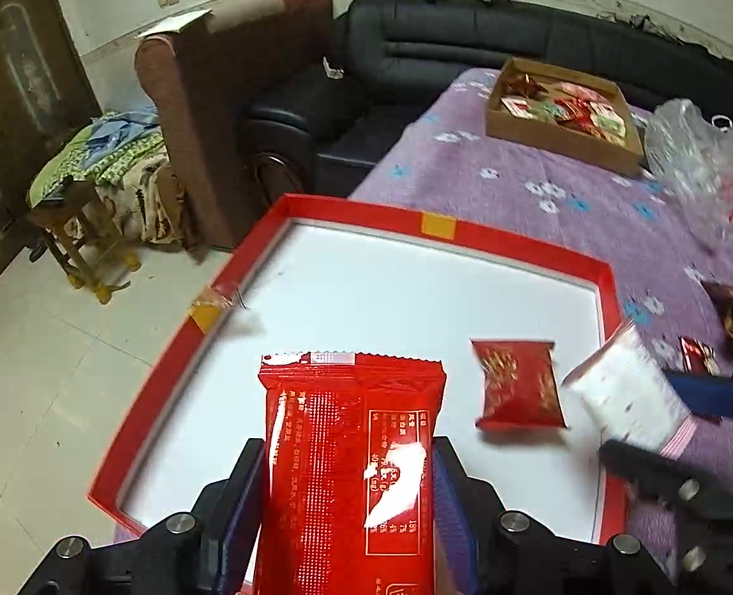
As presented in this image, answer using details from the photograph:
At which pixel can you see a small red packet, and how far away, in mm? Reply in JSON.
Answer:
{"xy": [519, 393], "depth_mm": 185}

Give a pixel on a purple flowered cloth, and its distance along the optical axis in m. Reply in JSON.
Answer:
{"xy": [545, 182], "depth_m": 0.369}

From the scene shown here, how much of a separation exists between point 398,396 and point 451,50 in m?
1.539

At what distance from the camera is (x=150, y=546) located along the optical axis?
0.190ft

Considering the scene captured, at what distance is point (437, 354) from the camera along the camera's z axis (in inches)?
9.13

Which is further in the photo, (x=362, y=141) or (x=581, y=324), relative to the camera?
(x=362, y=141)

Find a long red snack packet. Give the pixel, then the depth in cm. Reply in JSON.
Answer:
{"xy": [347, 520], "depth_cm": 9.1}

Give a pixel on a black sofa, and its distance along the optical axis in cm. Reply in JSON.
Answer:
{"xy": [494, 42], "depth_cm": 118.4}

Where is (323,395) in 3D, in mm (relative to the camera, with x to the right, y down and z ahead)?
(-13, 29, 114)

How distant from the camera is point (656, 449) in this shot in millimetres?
124

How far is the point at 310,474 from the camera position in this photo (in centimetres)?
9.9

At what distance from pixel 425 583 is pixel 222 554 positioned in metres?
0.054

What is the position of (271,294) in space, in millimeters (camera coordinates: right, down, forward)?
(-66, -3, 268)

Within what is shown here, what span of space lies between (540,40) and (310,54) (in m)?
0.912

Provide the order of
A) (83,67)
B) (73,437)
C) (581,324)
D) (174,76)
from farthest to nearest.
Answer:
(83,67), (73,437), (174,76), (581,324)

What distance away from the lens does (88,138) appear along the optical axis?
1.523 meters

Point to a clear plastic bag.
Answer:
(710, 163)

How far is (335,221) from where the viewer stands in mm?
309

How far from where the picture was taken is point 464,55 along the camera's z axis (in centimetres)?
125.6

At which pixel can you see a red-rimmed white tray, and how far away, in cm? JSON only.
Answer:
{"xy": [532, 249], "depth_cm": 26.8}

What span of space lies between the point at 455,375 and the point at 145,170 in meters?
1.522

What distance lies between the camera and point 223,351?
235 mm

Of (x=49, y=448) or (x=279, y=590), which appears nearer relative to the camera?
(x=279, y=590)
